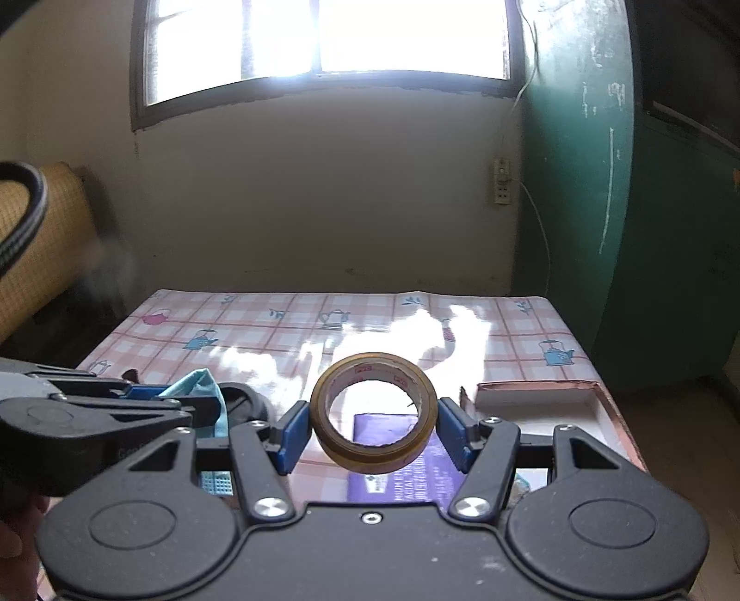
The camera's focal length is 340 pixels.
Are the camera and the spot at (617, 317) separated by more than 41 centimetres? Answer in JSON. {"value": true}
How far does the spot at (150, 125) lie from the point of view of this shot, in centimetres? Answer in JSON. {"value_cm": 84.2}
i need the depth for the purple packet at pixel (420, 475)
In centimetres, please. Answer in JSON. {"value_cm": 22.8}
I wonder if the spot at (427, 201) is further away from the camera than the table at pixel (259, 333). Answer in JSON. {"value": true}
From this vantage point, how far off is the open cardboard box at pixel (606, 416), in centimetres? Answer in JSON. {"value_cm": 31.5}
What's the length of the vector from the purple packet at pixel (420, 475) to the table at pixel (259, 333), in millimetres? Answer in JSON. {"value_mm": 373}
